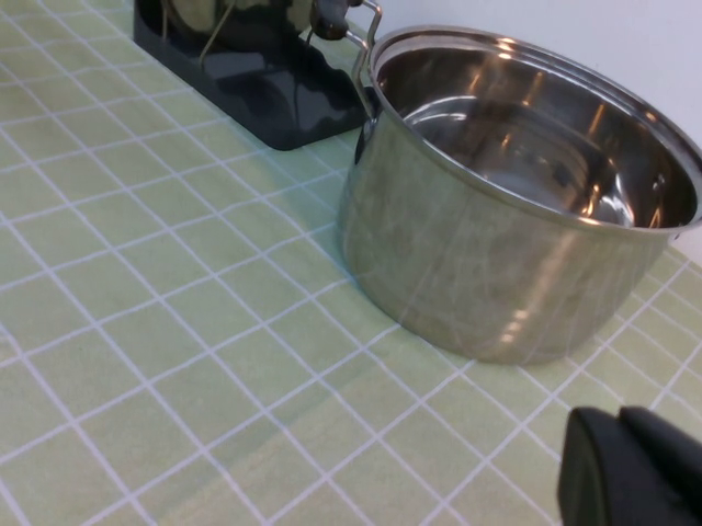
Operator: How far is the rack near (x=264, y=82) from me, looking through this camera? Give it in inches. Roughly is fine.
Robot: 22
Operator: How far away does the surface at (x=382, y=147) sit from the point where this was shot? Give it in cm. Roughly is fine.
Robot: 38
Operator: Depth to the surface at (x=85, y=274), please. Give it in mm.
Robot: 378
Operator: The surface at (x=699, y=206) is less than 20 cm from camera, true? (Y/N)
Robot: N
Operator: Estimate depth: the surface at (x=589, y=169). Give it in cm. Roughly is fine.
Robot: 50
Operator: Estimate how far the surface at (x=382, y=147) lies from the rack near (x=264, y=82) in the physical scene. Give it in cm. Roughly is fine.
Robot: 23
